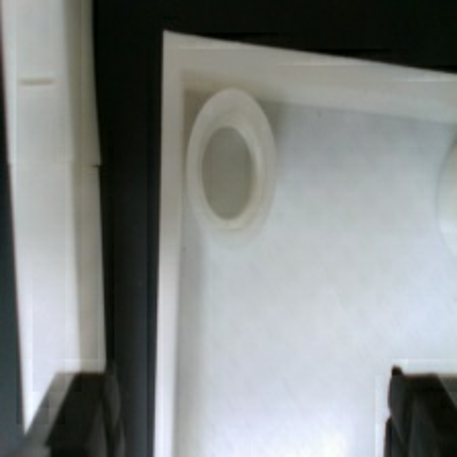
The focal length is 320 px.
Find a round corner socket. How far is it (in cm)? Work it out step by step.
Position in the image: (231, 160)
Endpoints: (186, 166), (274, 166)
Apparent span = 274 - 186 = 88 px
Physical span ≈ 3.6 cm
Distance from the camera = focal length * physical span / apparent span = 320 * 3.6 / 88 = 13.1 cm
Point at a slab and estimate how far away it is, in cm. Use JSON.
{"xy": [327, 286], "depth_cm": 13.9}
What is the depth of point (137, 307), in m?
0.13
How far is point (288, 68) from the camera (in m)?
0.13
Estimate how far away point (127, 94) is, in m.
0.13
